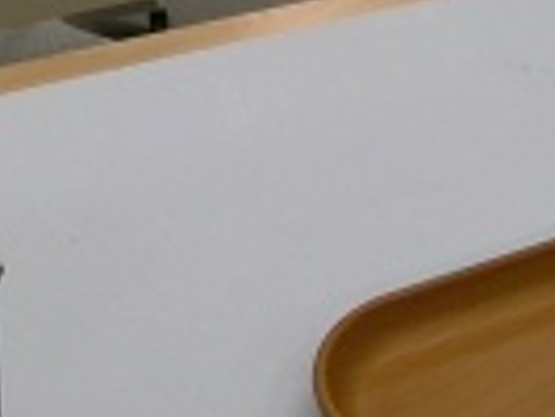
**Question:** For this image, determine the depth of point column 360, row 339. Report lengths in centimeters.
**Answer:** 22.4 centimeters.

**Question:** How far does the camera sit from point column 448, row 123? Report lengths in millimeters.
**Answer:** 347 millimeters.

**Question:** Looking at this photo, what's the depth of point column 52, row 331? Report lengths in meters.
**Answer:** 0.251 meters.

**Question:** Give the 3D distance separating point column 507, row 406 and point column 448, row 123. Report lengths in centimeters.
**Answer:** 15.6 centimeters.

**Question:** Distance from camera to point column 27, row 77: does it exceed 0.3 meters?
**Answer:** Yes.

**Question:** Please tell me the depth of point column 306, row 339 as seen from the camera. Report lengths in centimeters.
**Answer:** 24.1 centimeters.

